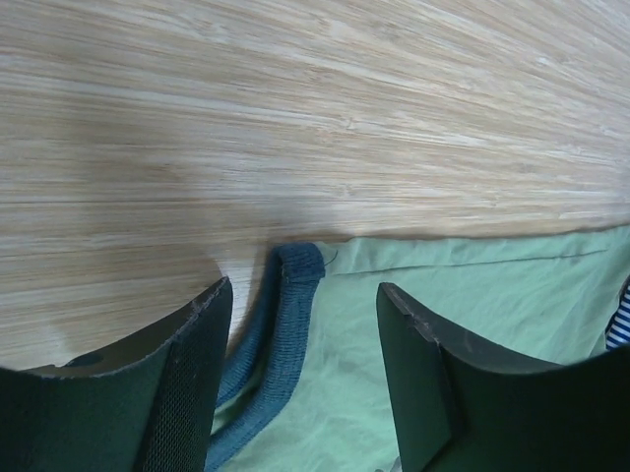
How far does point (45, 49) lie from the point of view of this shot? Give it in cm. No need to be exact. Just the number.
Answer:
10
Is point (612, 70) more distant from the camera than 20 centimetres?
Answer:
Yep.
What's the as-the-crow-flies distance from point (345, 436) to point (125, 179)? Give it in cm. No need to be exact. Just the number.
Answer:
19
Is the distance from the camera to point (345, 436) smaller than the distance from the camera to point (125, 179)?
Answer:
Nope.
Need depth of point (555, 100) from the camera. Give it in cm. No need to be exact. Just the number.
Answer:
25
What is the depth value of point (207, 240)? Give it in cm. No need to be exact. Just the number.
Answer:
14
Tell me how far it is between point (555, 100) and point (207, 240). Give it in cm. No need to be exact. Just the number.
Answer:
24
